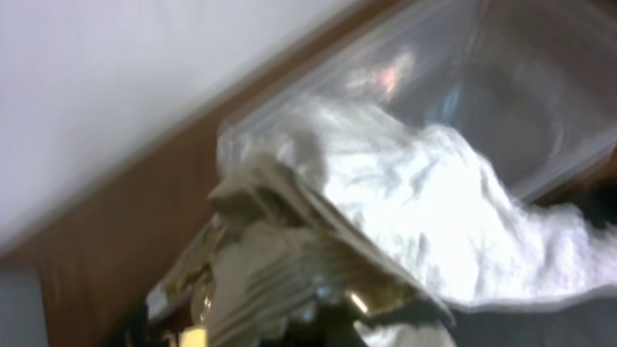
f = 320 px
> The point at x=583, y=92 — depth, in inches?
Depth: 12.3 inches.
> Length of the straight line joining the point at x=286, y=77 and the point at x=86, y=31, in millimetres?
About 226 millimetres.
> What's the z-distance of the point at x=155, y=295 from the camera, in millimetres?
Estimated at 378 millimetres.
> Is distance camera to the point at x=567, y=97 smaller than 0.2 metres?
no
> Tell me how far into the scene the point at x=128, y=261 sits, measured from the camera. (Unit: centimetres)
About 40.9 centimetres.
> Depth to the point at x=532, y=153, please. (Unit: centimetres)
Looks like 31.8 centimetres.
